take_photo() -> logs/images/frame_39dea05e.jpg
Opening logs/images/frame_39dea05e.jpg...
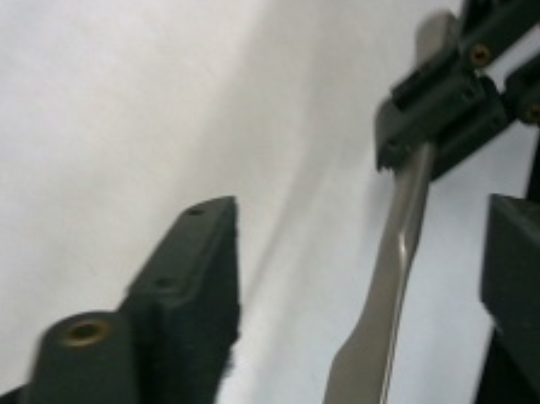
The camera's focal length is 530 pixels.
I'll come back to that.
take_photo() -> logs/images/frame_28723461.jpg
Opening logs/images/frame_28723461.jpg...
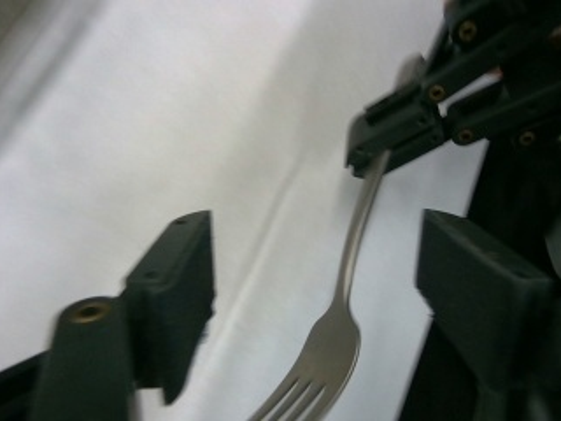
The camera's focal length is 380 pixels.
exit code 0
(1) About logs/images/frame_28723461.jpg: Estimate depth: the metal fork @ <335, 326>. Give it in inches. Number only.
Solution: 7.2
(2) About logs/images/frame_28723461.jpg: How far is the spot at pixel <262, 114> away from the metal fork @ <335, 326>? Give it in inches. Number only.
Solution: 4.5
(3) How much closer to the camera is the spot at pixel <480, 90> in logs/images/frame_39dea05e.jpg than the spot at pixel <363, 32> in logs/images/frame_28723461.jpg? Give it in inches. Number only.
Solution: 3.0
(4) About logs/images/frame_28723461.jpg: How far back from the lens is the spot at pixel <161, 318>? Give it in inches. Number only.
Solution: 2.6
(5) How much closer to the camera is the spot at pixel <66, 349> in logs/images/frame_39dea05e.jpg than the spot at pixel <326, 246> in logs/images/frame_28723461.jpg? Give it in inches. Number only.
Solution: 5.0
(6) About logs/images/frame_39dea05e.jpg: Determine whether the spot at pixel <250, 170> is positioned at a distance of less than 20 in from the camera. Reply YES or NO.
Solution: YES
